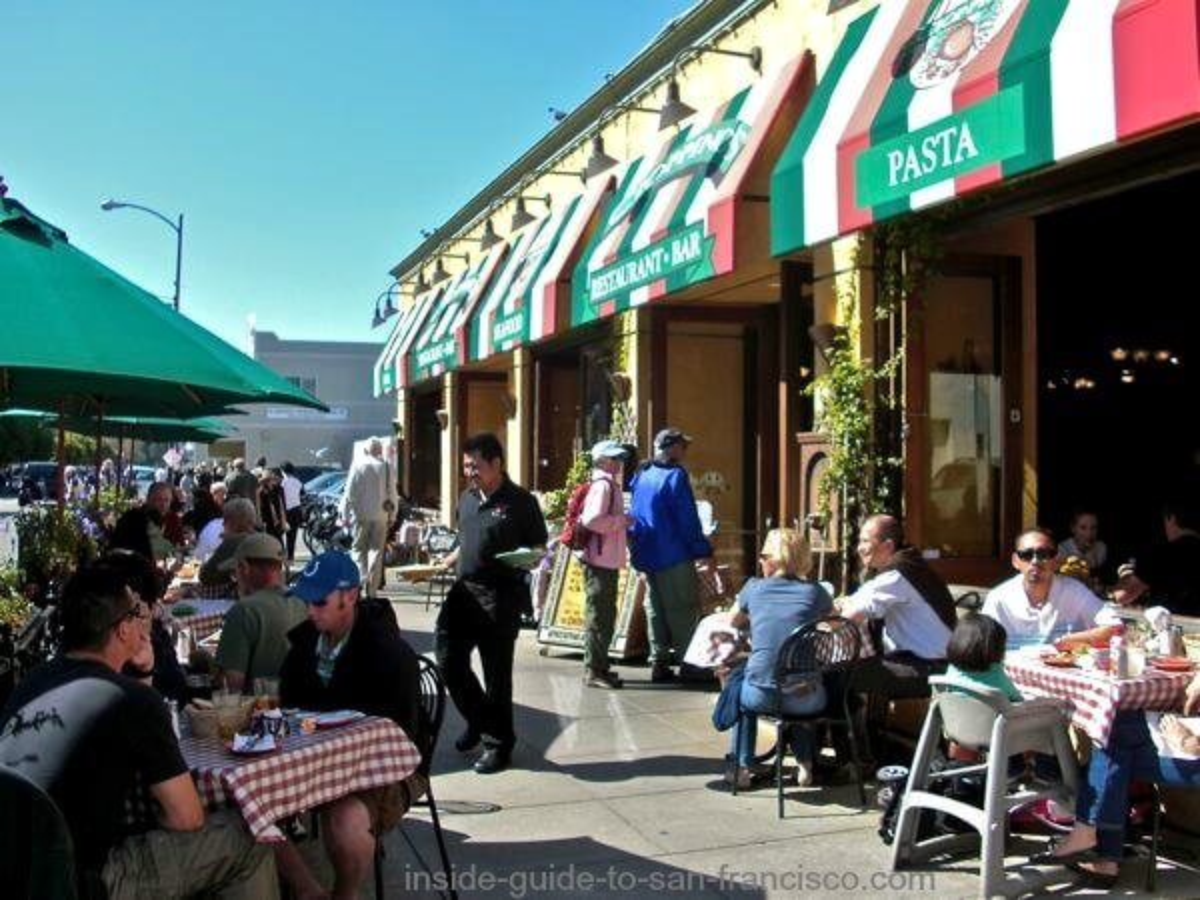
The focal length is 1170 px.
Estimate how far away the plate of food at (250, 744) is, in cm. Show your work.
Endpoints: (230, 744), (278, 745)
Physical size ≈ 15.2 cm
Size in pixels = √((278 - 230)² + (745 - 744)²) = 48 px
Depth = focal length × physical size / size in pixels = 1170 × 15.2 / 48 = 370.5 cm
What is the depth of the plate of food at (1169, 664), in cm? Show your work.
Endpoints: (1149, 664), (1194, 664)
Physical size ≈ 19.3 cm
Size in pixels = 1194 - 1149 = 45 px
Depth = focal length × physical size / size in pixels = 1170 × 19.3 / 45 = 501.8 cm
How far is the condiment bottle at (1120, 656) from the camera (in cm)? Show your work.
Endpoints: (1118, 635), (1118, 678)
Physical size ≈ 17.4 cm
Size in pixels = 678 - 635 = 43 px
Depth = focal length × physical size / size in pixels = 1170 × 17.4 / 43 = 473.4 cm
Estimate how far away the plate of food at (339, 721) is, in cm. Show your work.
Endpoints: (312, 722), (366, 715)
Physical size ≈ 18.5 cm
Size in pixels = √((366 - 312)² + (722 - 715)²) = 54 px
Depth = focal length × physical size / size in pixels = 1170 × 18.5 / 54 = 400.8 cm
